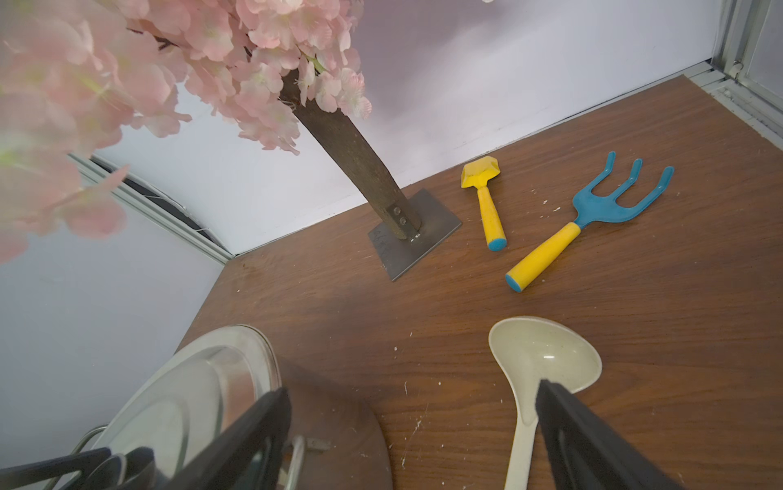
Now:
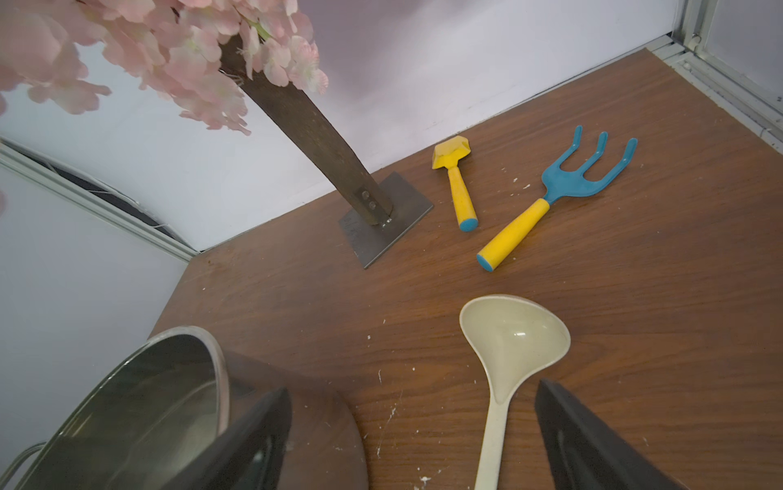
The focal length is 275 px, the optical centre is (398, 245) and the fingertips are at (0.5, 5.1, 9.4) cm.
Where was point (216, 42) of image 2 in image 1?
[279, 76]
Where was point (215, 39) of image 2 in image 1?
[279, 73]
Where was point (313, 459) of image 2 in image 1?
[339, 462]
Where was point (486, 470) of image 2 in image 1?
[512, 489]
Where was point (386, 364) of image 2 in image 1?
[413, 377]
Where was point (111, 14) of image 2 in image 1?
[197, 54]
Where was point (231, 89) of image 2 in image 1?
[288, 115]
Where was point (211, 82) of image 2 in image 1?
[272, 109]
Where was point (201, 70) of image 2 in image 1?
[265, 99]
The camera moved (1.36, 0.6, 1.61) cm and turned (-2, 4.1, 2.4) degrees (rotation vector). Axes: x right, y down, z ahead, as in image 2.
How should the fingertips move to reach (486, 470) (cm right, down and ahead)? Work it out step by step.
Match in image 1: (512, 489)
Lens distortion: small
With the camera's turn undone = (512, 489) rotated by (2, -4.1, -2.4) degrees = (496, 462)
Disparity in x = 496 − 486 = 10 px
Pixels from centre = 496 − 398 = 98 px
Depth = (focal length × move right − pixels from centre × move ahead) ÷ disparity = (275 × 1.36 − 98 × 1.61) ÷ 10 = (374 − 157.78) ÷ 10 = 216.22 ÷ 10 = 21.6 cm
Right of the camera ≈ 6.9 cm
Down from the camera ≈ 16.5 cm
Offset = (right, down, depth) − fingertips = (6.9, 16.5, 21.6) − (0.5, 5.1, 9.4) = (6.4, 11.4, 12.2) cm
Between the fingers? no
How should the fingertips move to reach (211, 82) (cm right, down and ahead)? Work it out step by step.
Match in image 1: (272, 109)
Lens distortion: small
With the camera's turn undone = (272, 109) rotated by (2, -4.1, -2.4) degrees = (239, 98)
Disparity in x = 239 − 211 = 28 px
Pixels from centre = 239 − 398 = -159 px
Depth = (focal length × move right − pixels from centre × move ahead) ÷ disparity = (275 × 1.36 − (-159) × 1.61) ÷ 28 = (374 − (-255.99)) ÷ 28 = 629.99 ÷ 28 = 22.5 cm
Right of the camera ≈ -15.4 cm
Down from the camera ≈ -12.5 cm
Offset = (right, down, depth) − fingertips = (-15.4, -12.5, 22.5) − (0.5, 5.1, 9.4) = (-15.9, -17.6, 13.1) cm
Between the fingers? no
